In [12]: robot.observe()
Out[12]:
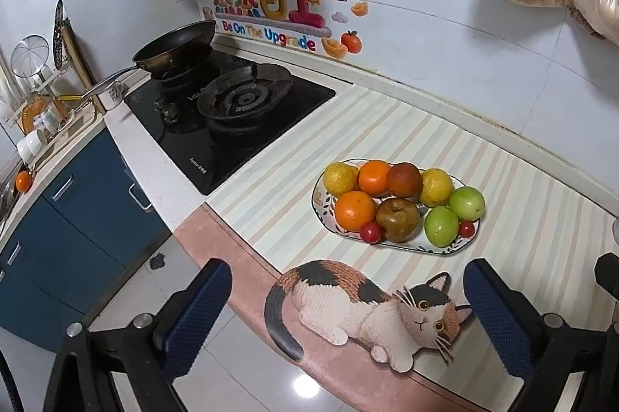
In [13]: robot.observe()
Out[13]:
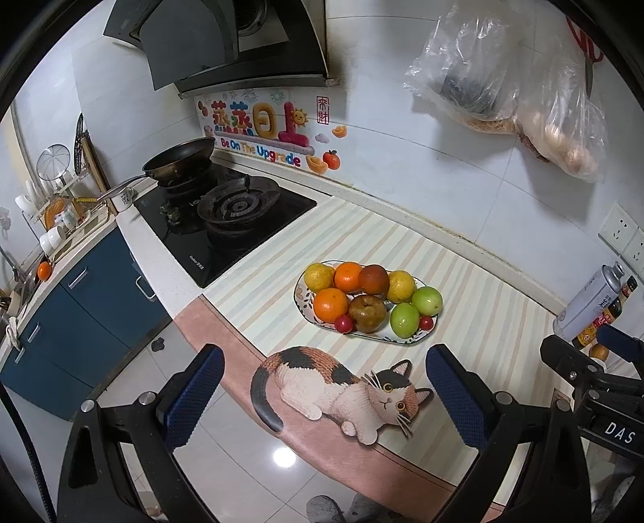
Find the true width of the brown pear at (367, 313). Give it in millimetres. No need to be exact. 64 millimeters
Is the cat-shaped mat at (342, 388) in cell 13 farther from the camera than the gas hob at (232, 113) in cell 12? no
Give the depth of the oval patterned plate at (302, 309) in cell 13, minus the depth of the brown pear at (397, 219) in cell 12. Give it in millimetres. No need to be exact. 61 millimeters
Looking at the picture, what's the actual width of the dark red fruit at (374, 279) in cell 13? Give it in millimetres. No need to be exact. 57 millimeters
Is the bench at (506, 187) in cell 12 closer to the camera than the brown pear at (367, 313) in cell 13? no
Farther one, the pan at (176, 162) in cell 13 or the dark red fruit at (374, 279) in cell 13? the pan
